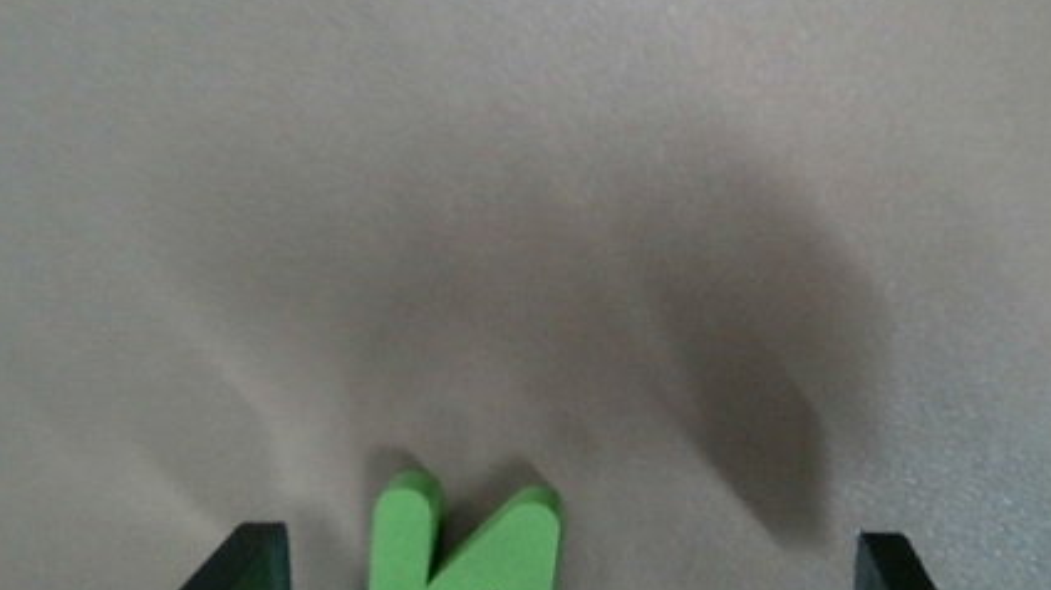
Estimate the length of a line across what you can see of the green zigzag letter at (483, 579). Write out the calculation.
Physical size ≈ 3.1 cm
Edge pixels: (370, 566), (554, 588)
Apparent size = √((554 − 370)² + (588 − 566)²) = 185 px
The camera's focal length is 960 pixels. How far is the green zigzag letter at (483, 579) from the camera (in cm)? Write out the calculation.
Depth = focal length × physical size ÷ apparent size = 960 × 3.1 ÷ 185 = 16.1 cm
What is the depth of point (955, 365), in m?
0.161
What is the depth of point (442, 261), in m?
0.159
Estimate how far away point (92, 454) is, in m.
0.163
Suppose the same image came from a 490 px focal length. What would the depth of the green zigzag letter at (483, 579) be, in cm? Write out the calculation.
Depth = focal length × physical size ÷ apparent size = 490 × 3.1 ÷ 185 = 8.2 cm
